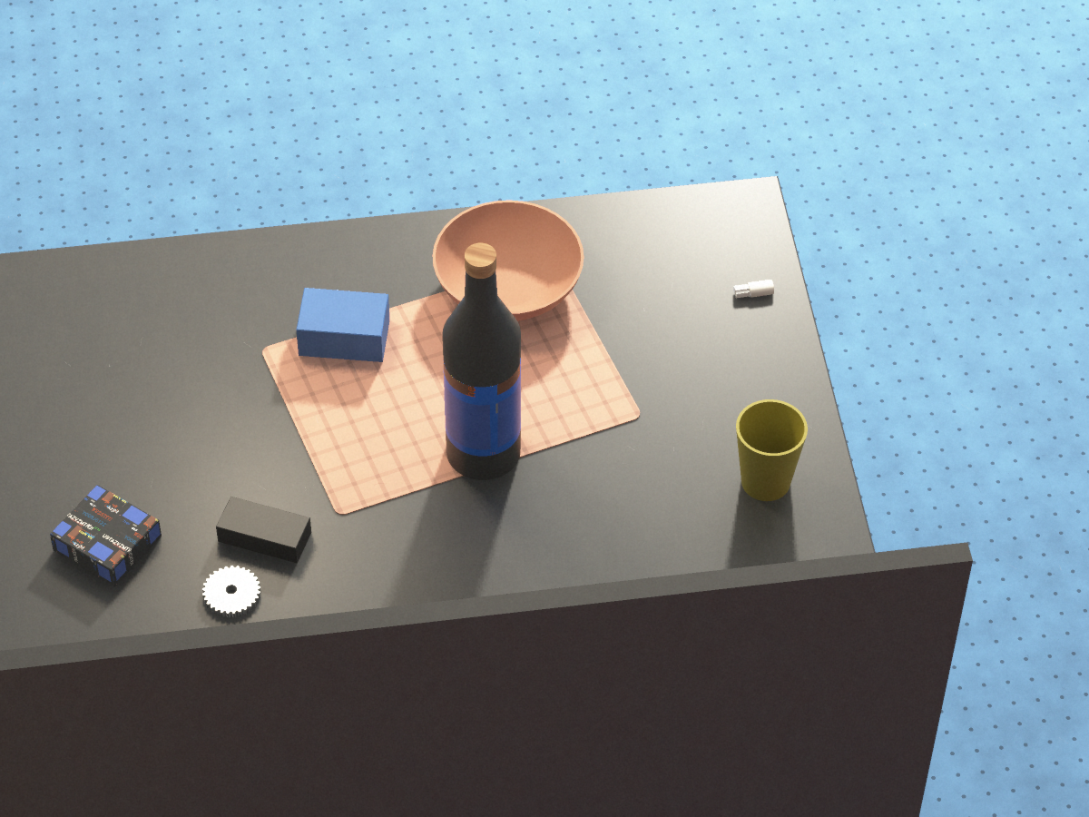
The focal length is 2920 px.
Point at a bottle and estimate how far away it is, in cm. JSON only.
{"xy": [482, 375], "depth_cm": 282.4}
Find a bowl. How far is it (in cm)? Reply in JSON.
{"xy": [523, 254], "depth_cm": 313.7}
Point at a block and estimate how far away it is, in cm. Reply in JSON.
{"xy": [343, 324], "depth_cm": 302.5}
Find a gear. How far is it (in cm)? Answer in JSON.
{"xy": [235, 600], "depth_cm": 285.3}
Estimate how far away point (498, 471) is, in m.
2.95
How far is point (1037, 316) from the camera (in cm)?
389.4
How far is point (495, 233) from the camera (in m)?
3.14
